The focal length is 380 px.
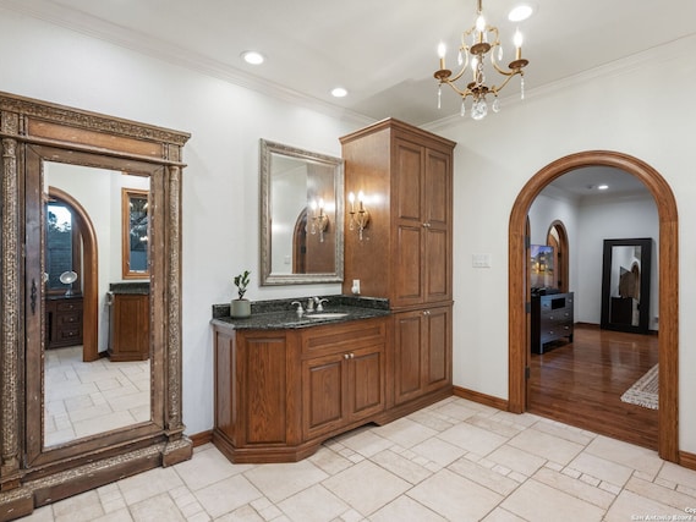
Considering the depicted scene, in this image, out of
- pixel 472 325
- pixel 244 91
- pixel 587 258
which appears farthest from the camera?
pixel 587 258

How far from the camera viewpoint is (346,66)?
3.05 meters

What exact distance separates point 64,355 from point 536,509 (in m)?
2.98

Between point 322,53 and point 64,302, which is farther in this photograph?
point 322,53

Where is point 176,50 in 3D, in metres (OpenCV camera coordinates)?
(-1.26, -1.55, 2.76)

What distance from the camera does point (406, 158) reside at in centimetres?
350

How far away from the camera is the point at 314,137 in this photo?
144 inches

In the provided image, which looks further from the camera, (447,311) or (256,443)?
(447,311)

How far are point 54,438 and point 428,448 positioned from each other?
249 cm

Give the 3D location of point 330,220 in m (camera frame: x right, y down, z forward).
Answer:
(-0.17, -0.40, 3.75)

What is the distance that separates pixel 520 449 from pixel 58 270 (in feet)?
11.3

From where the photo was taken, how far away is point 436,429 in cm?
318

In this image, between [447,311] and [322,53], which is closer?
[322,53]

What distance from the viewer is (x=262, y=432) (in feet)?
8.71

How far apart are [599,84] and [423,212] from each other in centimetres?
173

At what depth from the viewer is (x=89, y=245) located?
247cm

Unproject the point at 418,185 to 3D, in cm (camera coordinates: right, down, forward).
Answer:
(68, -73, 362)

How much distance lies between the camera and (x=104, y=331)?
254cm

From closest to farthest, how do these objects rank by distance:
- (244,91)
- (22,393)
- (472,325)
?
(22,393)
(244,91)
(472,325)

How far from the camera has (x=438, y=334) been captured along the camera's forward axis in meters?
3.85

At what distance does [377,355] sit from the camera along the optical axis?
3227 mm

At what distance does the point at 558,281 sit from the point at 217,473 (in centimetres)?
736

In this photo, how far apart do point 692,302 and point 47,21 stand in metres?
4.62
